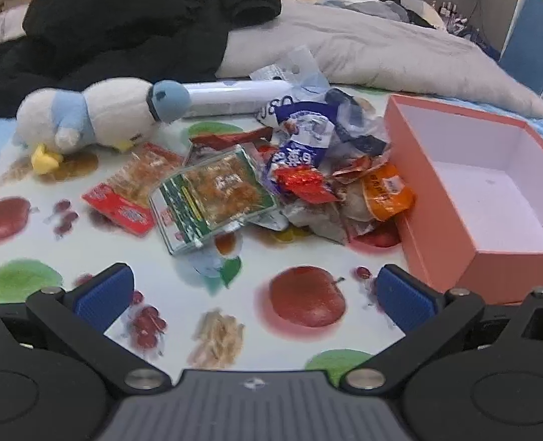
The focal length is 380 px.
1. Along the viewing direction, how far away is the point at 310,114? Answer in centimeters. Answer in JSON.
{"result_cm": 54.2}
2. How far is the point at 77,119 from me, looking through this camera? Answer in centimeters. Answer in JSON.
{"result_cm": 45.9}
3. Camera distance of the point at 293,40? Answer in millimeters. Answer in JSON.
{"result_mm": 771}
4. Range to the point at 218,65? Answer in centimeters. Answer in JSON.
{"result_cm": 72.5}
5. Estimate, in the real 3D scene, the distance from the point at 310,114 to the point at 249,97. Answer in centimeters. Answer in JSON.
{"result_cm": 14.0}
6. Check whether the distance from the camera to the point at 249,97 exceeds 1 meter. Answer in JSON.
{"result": false}
